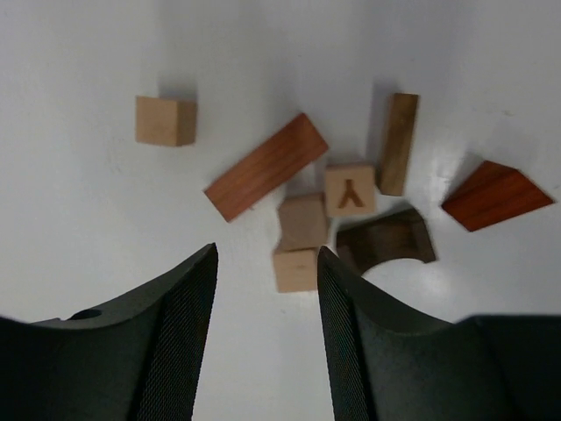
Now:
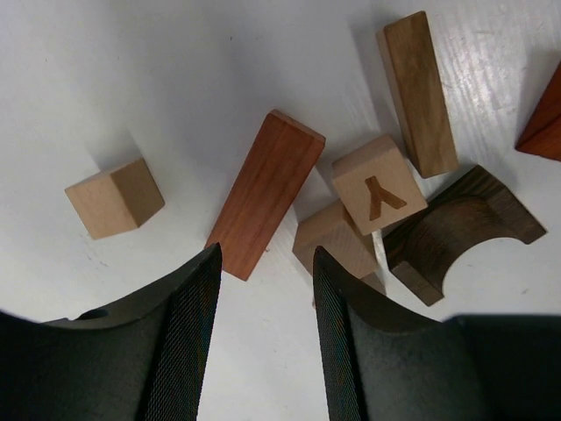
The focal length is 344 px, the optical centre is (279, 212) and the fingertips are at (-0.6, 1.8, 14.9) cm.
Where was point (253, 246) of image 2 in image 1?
[246, 199]
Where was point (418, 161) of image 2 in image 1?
[381, 182]
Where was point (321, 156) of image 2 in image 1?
[321, 156]
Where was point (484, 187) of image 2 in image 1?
[413, 217]
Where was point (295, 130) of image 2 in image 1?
[315, 131]
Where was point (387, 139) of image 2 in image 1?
[367, 162]
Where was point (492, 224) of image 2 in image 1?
[409, 247]
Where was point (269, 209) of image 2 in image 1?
[270, 177]
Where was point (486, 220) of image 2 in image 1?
[406, 242]
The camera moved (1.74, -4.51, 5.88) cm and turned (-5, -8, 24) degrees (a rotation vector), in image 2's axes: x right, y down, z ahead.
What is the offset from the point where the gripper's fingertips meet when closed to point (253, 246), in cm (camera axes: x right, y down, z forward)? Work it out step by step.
In image 1: (246, 199)
Lens distortion: small
Without the rotation = (246, 199) rotated by (5, 8, -24) degrees = (284, 174)
Parallax in y = 174 - 246 = -72 px
Pixels from centre = 174 - 212 = -38 px
Depth = (focal length × move down - pixels from centre × move ahead) / parallax = (344 × (-4.51) - (-38) × 5.88) / (-72) = (-1551.44 - (-223.44)) / (-72) = -1328 / (-72) = 18.4 cm
Right of the camera = (x - centre x) × depth / focal length = (253 - 279) × 18.4 / 344 = -1.4 cm
Down from the camera = (y - centre y) × depth / focal length = (246 - 212) × 18.4 / 344 = 1.8 cm
Offset = (right, down, depth) - fingertips = (-1.4, 1.8, 18.4) - (-0.6, 1.8, 14.9) = (-0.8, 0.0, 3.5) cm
Between the fingers? no
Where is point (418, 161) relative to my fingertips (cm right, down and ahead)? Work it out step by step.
In image 1: (381, 182)
Lens distortion: small
Without the rotation = (381, 182) rotated by (5, 8, -24) degrees = (407, 98)
Parallax in y = 98 - 161 = -63 px
Pixels from centre = 98 - 212 = -114 px
Depth = (focal length × move down - pixels from centre × move ahead) / parallax = (344 × (-4.51) - (-114) × 5.88) / (-63) = (-1551.44 - (-670.32)) / (-63) = -881.12 / (-63) = 14.0 cm
Right of the camera = (x - centre x) × depth / focal length = (418 - 279) × 14.0 / 344 = 5.7 cm
Down from the camera = (y - centre y) × depth / focal length = (161 - 212) × 14.0 / 344 = -2.1 cm
Offset = (right, down, depth) - fingertips = (5.7, -2.1, 14.0) - (-0.6, 1.8, 14.9) = (6.3, -3.9, -0.9) cm
Between the fingers? no
